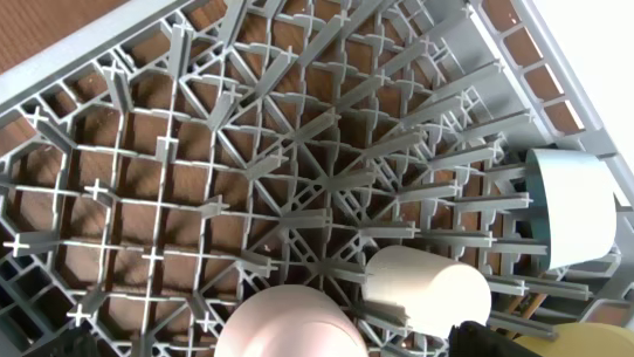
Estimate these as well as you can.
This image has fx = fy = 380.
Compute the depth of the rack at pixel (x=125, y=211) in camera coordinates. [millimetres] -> 315 millimetres
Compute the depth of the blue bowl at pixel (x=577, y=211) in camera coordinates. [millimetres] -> 320 millimetres
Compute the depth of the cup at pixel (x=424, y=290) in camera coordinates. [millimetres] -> 286 millimetres
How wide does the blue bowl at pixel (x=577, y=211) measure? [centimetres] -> 7.8 centimetres
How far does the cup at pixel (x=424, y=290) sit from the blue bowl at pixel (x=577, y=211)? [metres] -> 0.161 metres
